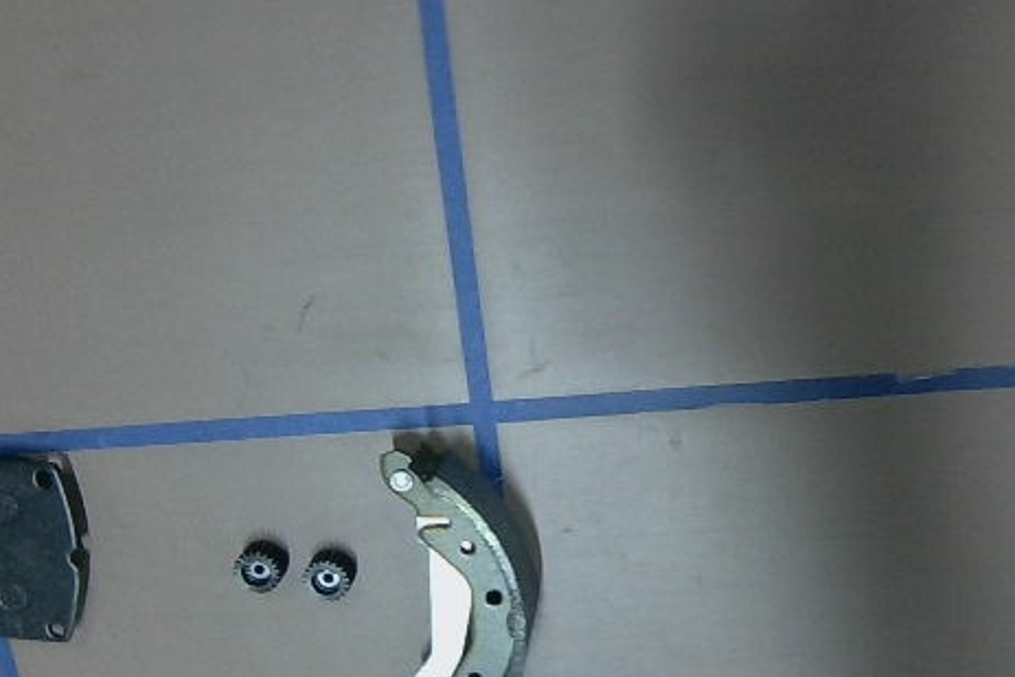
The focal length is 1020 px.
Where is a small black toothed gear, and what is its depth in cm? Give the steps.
Position in the image: (261, 564)
Edge pixels: (249, 588), (273, 541)
Apparent span = sqrt((273 - 249)^2 + (588 - 541)^2) = 53 px
Real span: about 2.3 cm
Depth = focal length * real span / apparent span = 1020 * 2.3 / 53 = 44.3 cm
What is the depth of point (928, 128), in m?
0.401
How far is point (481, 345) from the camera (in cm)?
43.3
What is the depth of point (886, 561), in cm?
45.3
